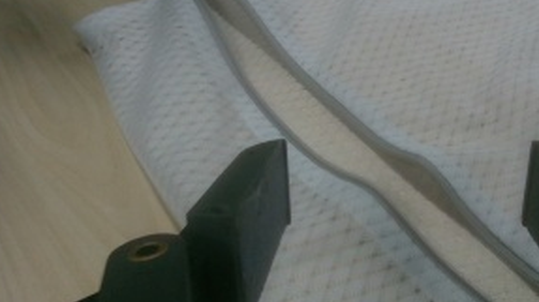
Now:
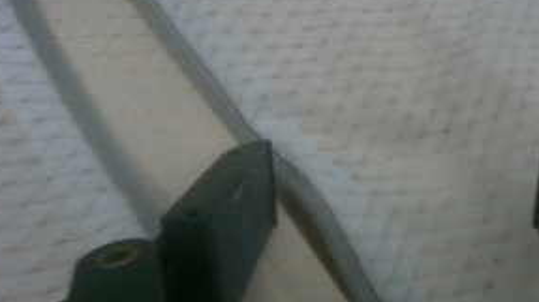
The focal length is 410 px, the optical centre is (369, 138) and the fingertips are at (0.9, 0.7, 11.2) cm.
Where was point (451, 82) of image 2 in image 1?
[493, 92]
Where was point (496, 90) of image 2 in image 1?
[522, 92]
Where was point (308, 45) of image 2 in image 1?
[405, 88]
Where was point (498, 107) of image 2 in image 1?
[526, 102]
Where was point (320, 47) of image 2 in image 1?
[411, 88]
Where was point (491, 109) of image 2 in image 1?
[522, 103]
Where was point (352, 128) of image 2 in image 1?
[439, 127]
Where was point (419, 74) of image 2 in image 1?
[474, 92]
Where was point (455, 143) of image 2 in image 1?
[504, 126]
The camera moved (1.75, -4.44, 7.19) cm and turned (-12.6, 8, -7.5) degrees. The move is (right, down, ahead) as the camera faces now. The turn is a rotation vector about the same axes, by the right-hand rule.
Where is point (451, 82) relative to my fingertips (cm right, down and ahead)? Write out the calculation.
Match in image 1: (493, 92)
Lens distortion: small
Without the rotation = (493, 92) rotated by (12.6, -8, 7.5) degrees = (448, 14)
Parallax in y = 14 - 82 = -68 px
Pixels from centre = 14 - 138 = -124 px
Depth = (focal length * move down - pixels from centre * move ahead) / parallax = (410 * (-4.44) - (-124) * 7.19) / (-68) = (-1820.4 - (-891.56)) / (-68) = -928.84 / (-68) = 13.7 cm
Right of the camera = (x - centre x) * depth / focal length = (451 - 369) * 13.7 / 410 = 2.7 cm
Down from the camera = (y - centre y) * depth / focal length = (82 - 138) * 13.7 / 410 = -1.9 cm
From the fingertips = (right, down, depth) - fingertips = (2.7, -1.9, 13.7) - (0.9, 0.7, 11.2) = (1.8, -2.6, 2.5) cm
Between the fingers? no
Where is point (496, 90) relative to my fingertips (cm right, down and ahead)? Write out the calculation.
Match in image 1: (522, 92)
Lens distortion: small
Without the rotation = (522, 92) rotated by (12.6, -8, 7.5) degrees = (475, 18)
Parallax in y = 18 - 90 = -72 px
Pixels from centre = 18 - 138 = -120 px
Depth = (focal length * move down - pixels from centre * move ahead) / parallax = (410 * (-4.44) - (-120) * 7.19) / (-72) = (-1820.4 - (-862.8)) / (-72) = -957.6 / (-72) = 13.3 cm
Right of the camera = (x - centre x) * depth / focal length = (496 - 369) * 13.3 / 410 = 4.1 cm
Down from the camera = (y - centre y) * depth / focal length = (90 - 138) * 13.3 / 410 = -1.6 cm
From the fingertips = (right, down, depth) - fingertips = (4.1, -1.6, 13.3) - (0.9, 0.7, 11.2) = (3.2, -2.3, 2.1) cm
Between the fingers? no
